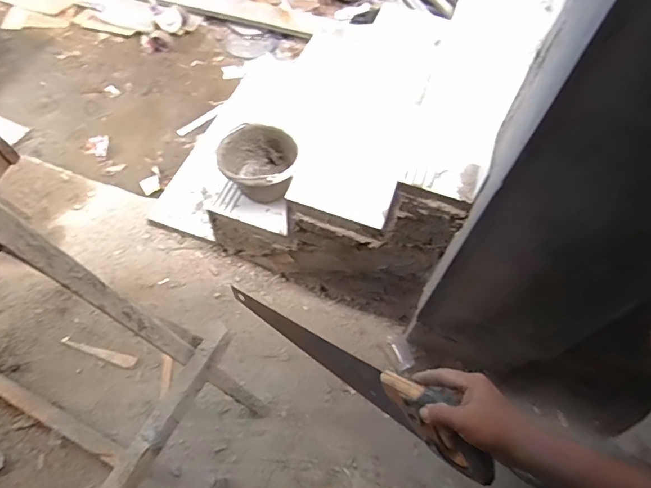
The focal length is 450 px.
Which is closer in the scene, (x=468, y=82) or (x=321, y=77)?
(x=468, y=82)

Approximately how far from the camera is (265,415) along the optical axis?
134.2cm

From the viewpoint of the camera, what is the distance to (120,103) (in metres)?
2.318

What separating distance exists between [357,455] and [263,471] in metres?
0.274

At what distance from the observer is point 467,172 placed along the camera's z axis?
40.59 inches

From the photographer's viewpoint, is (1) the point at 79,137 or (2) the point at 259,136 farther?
(1) the point at 79,137

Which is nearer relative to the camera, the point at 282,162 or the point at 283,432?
the point at 283,432

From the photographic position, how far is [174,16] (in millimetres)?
2459

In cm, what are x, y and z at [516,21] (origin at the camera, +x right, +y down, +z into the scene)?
(63.8, -74.1, 149.8)

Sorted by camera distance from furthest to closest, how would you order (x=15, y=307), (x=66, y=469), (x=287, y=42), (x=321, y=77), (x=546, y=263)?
(x=287, y=42) > (x=321, y=77) > (x=15, y=307) > (x=66, y=469) > (x=546, y=263)

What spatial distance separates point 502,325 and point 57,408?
1.297 m

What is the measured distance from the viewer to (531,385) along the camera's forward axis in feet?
4.508

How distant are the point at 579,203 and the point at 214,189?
1261 millimetres

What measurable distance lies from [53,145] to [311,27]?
1.513 m

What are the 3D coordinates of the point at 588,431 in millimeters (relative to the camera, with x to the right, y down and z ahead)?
(782, 557, 1335)

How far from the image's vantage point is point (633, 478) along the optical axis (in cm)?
39.9

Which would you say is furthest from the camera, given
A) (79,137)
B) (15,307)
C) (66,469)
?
(79,137)

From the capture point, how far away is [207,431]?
1315 millimetres

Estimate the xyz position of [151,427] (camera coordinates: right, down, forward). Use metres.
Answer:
(-0.319, 0.335, 0.822)

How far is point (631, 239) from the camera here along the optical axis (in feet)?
2.774

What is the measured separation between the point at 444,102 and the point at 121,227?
4.126 feet

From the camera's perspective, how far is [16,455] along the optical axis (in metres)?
1.269

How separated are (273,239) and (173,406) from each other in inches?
26.71
